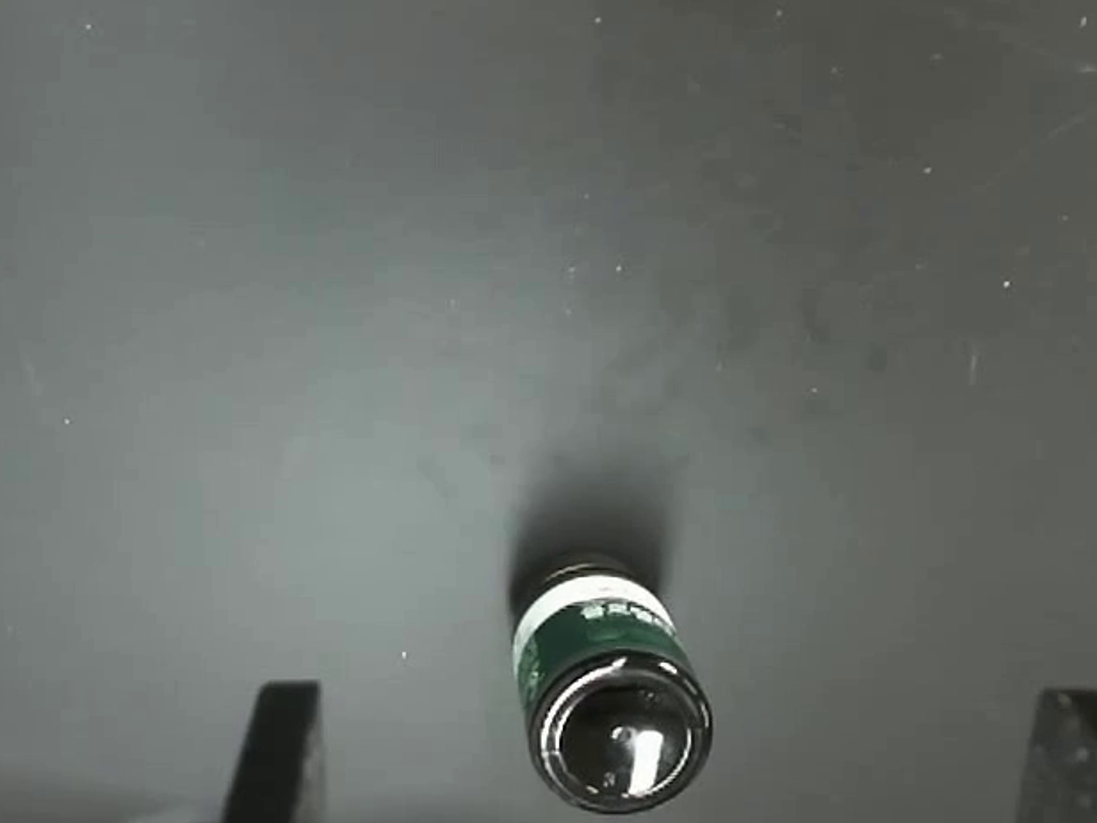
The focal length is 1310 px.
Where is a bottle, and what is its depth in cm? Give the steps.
Pixel: (609, 690)
Edges: (528, 719), (683, 652)
Span in pixels = sqrt((683 - 528)^2 + (719 - 652)^2) = 169 px
Real span ≈ 5.7 cm
Distance = focal length * real span / span in pixels = 1310 * 5.7 / 169 = 44.2 cm
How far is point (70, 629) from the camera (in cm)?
55.0
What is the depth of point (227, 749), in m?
0.574
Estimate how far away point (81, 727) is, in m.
0.568
